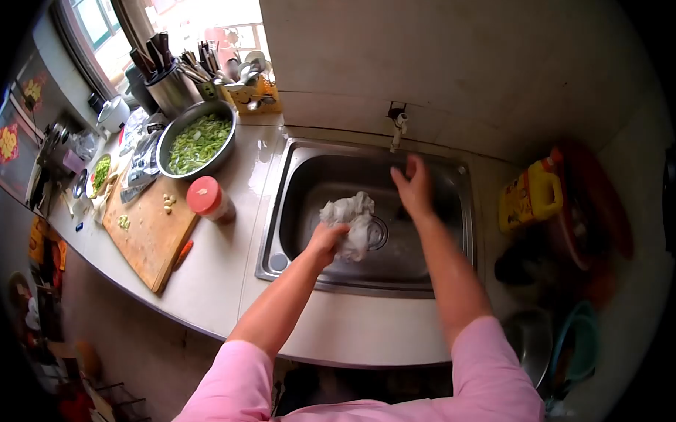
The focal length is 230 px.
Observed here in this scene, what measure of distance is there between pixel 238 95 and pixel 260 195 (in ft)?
1.02

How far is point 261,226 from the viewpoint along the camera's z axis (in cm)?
51.1

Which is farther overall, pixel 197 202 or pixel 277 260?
pixel 277 260

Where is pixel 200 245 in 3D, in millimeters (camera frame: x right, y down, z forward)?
(-343, 90, 490)

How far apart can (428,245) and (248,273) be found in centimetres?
38.4

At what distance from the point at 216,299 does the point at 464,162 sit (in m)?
0.78

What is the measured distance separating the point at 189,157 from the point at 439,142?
719 mm

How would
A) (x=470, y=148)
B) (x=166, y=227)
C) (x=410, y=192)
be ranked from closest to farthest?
(x=410, y=192) < (x=166, y=227) < (x=470, y=148)

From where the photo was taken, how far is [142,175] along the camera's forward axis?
1.597 feet

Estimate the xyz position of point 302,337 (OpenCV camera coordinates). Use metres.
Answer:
(-0.076, 0.279, 0.439)

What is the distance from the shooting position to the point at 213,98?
1.786ft

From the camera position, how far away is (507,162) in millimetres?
637

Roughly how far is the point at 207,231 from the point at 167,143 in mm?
312

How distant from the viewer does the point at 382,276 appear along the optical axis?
63.0 centimetres

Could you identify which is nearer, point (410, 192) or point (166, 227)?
point (410, 192)

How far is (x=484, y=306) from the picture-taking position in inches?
10.57

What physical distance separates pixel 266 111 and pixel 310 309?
56.7 centimetres

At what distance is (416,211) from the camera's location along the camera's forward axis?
35.5 centimetres

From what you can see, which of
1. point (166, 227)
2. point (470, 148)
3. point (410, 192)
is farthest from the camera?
point (470, 148)

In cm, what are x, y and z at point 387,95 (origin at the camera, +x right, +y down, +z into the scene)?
(11.7, -27.0, 47.3)

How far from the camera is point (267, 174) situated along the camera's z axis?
0.56 metres

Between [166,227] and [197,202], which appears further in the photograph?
[166,227]

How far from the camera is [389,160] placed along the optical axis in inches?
26.38
